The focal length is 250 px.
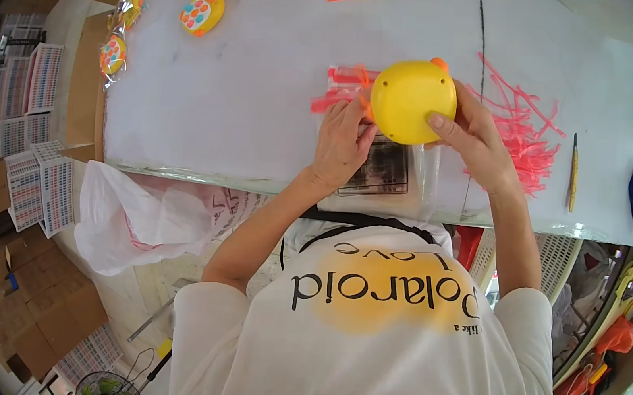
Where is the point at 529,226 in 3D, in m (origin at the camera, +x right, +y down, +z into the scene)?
(0.245, 0.034, 0.206)

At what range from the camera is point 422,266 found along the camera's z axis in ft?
0.672

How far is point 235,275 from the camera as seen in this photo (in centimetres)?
31.4

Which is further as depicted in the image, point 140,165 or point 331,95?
point 140,165

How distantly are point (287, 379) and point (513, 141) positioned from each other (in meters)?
0.418

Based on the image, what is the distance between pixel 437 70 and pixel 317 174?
18.8 centimetres

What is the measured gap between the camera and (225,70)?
0.358m

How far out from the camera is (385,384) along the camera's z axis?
0.420ft

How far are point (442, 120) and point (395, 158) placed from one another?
0.130 m

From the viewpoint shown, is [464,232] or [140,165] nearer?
[140,165]

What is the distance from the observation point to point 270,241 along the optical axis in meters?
0.325

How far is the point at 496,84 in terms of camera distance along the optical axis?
27.7 cm

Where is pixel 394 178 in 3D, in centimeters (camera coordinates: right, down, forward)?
(11.0, -2.6, 33.8)

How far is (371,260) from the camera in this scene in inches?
8.50

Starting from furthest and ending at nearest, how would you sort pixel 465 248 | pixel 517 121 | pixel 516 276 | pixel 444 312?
pixel 465 248 → pixel 517 121 → pixel 516 276 → pixel 444 312

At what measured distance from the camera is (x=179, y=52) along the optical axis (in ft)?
1.190

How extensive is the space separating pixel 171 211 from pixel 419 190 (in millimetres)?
449

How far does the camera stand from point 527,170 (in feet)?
0.948

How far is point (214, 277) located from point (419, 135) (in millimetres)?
305

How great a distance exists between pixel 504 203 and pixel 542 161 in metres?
0.213

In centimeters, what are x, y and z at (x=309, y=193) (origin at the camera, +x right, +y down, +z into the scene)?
(-1.0, -0.5, 31.6)

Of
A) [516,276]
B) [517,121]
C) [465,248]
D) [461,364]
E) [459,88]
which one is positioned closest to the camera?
[461,364]
